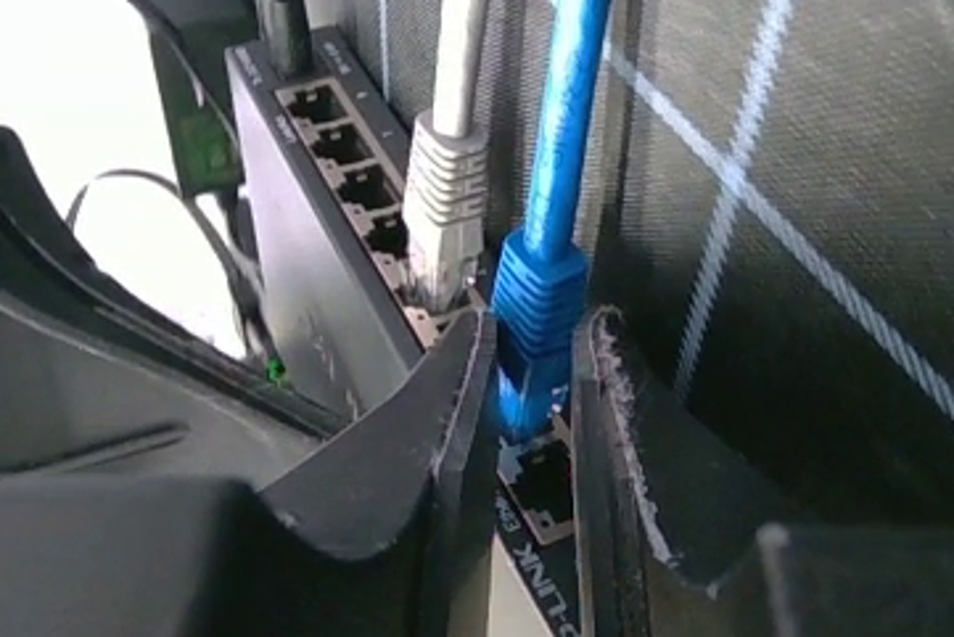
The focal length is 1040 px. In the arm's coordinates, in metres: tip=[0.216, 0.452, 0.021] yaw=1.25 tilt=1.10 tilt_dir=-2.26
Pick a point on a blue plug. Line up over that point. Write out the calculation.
Blue plug: pixel (537, 299)
Spot straight below the gripper: (536, 342)
Gap right in the image ≈ 0.002 m
Gap up in the image ≈ 0.009 m
Image right, in the arm's axes = (cos(yaw), sin(yaw)) = (cos(1.25), sin(1.25)) = (0.315, 0.949)
Image up, in the arm's axes = (-sin(yaw), cos(yaw)) = (-0.949, 0.315)
Move = gap right × image right + gap up × image up = 0.002 × (0.315, 0.949) + 0.009 × (-0.949, 0.315) = (-0.008, 0.005) m
Target = tip + move = (0.216, 0.452) + (-0.008, 0.005) = (0.208, 0.457) m
Distance to move = √((-0.008)² + 0.005²) = 0.009 m
Lined up before the move (within 0.02 m)? 0.009 < 0.02, so yes
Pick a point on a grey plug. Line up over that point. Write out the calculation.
Grey plug: pixel (447, 199)
Spot straight below the gripper: (536, 342)
Gap right in the image ≈ -0.025 m
Gap up in the image ≈ 0.012 m
Image right, in the arm's axes = (cos(yaw), sin(yaw)) = (cos(1.25), sin(1.25)) = (0.315, 0.949)
Image up, in the arm's axes = (-sin(yaw), cos(yaw)) = (-0.949, 0.315)
Move = gap right × image right + gap up × image up = -0.025 × (0.315, 0.949) + 0.012 × (-0.949, 0.315) = (-0.019, -0.020) m
Target = tip + move = (0.216, 0.452) + (-0.019, -0.020) = (0.197, 0.432) m
Distance to move = √((-0.019)² + (-0.020)²) = 0.028 m
Lined up before the move (within 0.02 m)? 0.028 ≥ 0.02, so no
